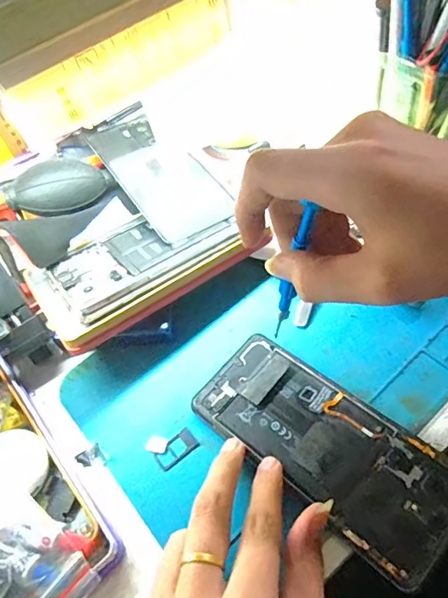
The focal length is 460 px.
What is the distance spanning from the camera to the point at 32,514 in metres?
0.264

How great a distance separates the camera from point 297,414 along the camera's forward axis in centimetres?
29.0

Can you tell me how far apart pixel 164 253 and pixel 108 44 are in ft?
0.478

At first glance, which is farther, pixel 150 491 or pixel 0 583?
pixel 150 491

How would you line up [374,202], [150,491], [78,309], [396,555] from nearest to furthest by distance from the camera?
[374,202], [396,555], [150,491], [78,309]

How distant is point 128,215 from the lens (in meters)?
0.397

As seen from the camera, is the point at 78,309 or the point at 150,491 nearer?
the point at 150,491

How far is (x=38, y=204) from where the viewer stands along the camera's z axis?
0.386 meters

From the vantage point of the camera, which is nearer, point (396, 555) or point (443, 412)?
point (396, 555)

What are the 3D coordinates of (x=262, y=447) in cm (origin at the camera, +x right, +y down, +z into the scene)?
(2.3, 9.0, 28.2)

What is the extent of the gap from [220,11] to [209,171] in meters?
0.132

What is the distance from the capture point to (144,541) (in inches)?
10.65

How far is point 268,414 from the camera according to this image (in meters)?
0.294

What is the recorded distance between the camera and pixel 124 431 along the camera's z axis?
0.309 meters

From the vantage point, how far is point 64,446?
1.007ft

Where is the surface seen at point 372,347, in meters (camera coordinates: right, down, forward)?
(0.103, 0.033, 0.320)

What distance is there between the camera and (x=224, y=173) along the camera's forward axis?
1.333 ft

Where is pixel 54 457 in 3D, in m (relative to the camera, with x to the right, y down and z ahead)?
(-0.107, 0.100, 0.291)

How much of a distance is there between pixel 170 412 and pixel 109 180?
21.5 centimetres

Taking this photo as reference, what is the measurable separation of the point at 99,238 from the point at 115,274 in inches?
2.19

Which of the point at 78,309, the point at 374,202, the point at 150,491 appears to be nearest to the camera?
the point at 374,202

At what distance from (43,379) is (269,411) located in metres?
0.175

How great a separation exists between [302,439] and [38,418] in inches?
7.11
